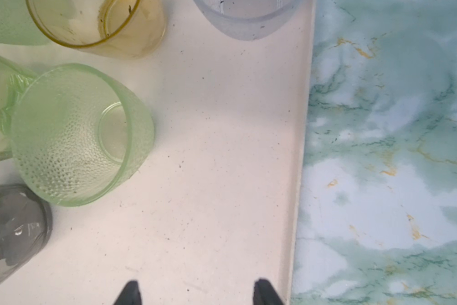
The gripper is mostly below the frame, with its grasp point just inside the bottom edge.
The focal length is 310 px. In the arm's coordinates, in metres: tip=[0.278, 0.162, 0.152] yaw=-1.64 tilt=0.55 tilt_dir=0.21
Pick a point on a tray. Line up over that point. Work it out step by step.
Tray: pixel (193, 229)
Where the gripper would land: (220, 205)
Gap right in the picture ≈ -0.021 m
Gap up in the picture ≈ -0.017 m
Picture right, in the arm's axes = (cos(yaw), sin(yaw)) = (cos(-1.64), sin(-1.64)) = (-0.069, -0.998)
Picture up, in the arm's axes = (-sin(yaw), cos(yaw)) = (0.998, -0.069)
Move = gap right · picture right + gap up · picture up = -0.021 · (-0.069, -0.998) + (-0.017) · (0.998, -0.069) = (-0.016, 0.022) m
Goal = tip + move = (0.278, 0.162) + (-0.016, 0.022) = (0.262, 0.184) m
Distance to move = √((-0.016)² + 0.022²) = 0.027 m
Lined up already (within 0.02 m)? 0.027 ≥ 0.02, so no
